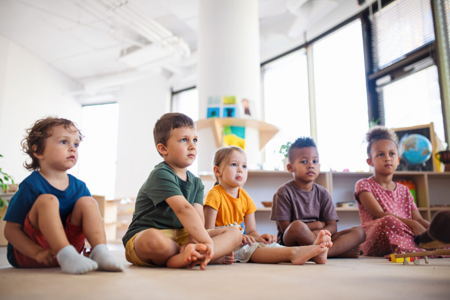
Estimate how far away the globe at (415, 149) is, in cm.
307.8
